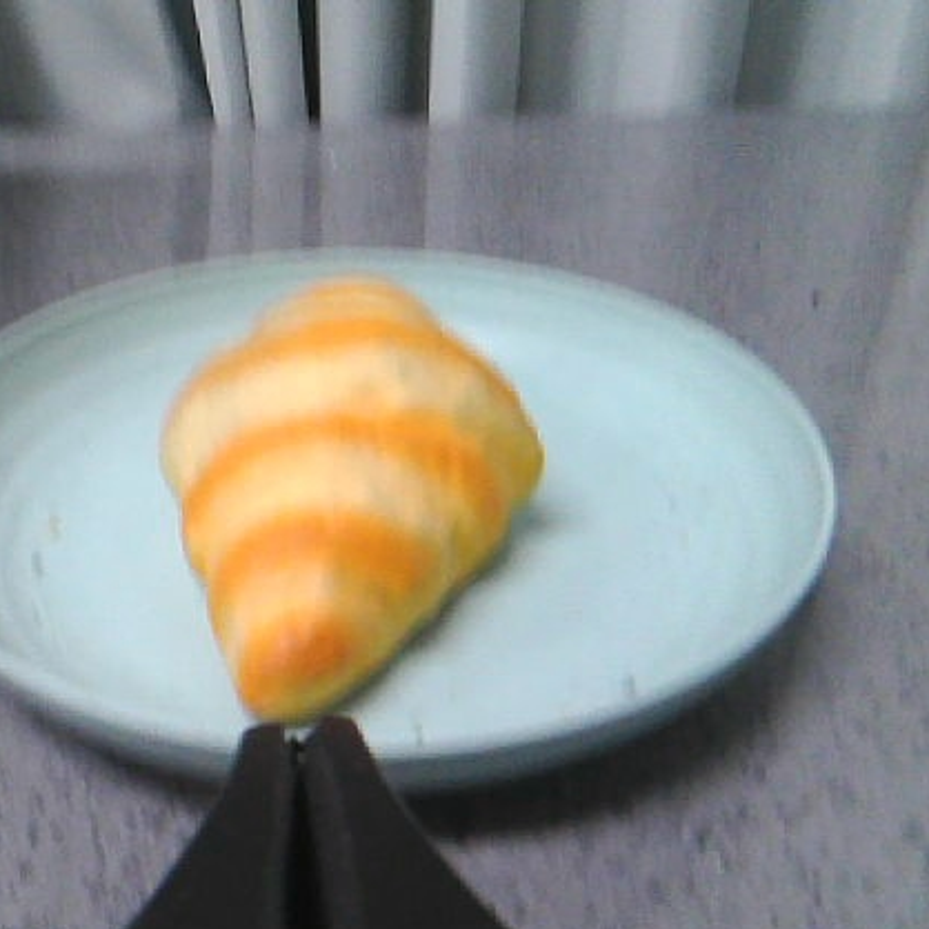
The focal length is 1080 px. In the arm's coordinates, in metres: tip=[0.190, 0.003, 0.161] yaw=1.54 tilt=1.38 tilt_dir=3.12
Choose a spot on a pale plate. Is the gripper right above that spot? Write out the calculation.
Pale plate: pixel (670, 543)
Where the gripper would land: below the picture
Offset right in the picture ≈ 0.079 m
Offset up in the picture ≈ 0.120 m
Picture right, in the arm's axes = (cos(yaw), sin(yaw)) = (cos(1.54), sin(1.54)) = (0.031, 1.000)
Picture up, in the arm's axes = (-sin(yaw), cos(yaw)) = (-1.000, 0.031)
Move = offset right · picture right + offset up · picture up = 0.079 · (0.031, 1.000) + 0.120 · (-1.000, 0.031) = (-0.118, 0.083) m
Target = tip + move = (0.190, 0.003) + (-0.118, 0.083) = (0.072, 0.086) m
Distance to move = √((-0.118)² + 0.083²) = 0.144 m
Lined up (within 0.02 m)? 0.144 ≥ 0.02, so no
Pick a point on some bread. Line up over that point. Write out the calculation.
Bread: pixel (350, 456)
Where the gripper would land: below the picture
Offset right in the picture ≈ 0.008 m
Offset up in the picture ≈ 0.101 m
Picture right, in the arm's axes = (cos(yaw), sin(yaw)) = (cos(1.54), sin(1.54)) = (0.031, 1.000)
Picture up, in the arm's axes = (-sin(yaw), cos(yaw)) = (-1.000, 0.031)
Move = offset right · picture right + offset up · picture up = 0.008 · (0.031, 1.000) + 0.101 · (-1.000, 0.031) = (-0.101, 0.011) m
Target = tip + move = (0.190, 0.003) + (-0.101, 0.011) = (0.089, 0.014) m
Distance to move = √((-0.101)² + 0.011²) = 0.102 m
Already lined up (within 0.02 m)? 0.102 ≥ 0.02, so no
